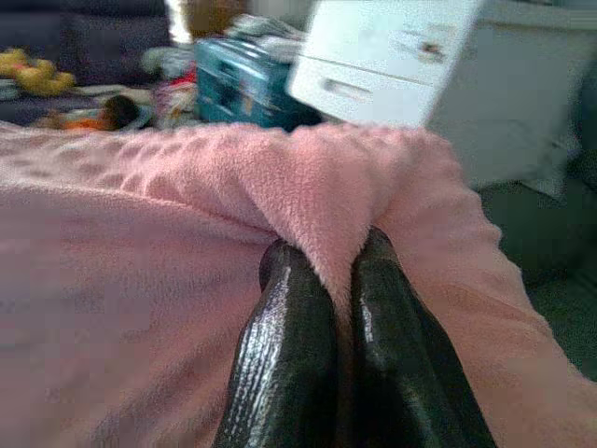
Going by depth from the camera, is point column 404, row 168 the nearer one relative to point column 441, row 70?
yes

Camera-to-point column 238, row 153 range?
approximately 3.7 in

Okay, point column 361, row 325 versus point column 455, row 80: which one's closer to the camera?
point column 361, row 325

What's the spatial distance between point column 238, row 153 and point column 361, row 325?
approximately 2.1 in

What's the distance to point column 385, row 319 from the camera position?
approximately 2.4 in

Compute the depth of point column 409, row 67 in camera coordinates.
approximately 19.6 in

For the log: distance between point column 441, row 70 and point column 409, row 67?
approximately 2.0 in

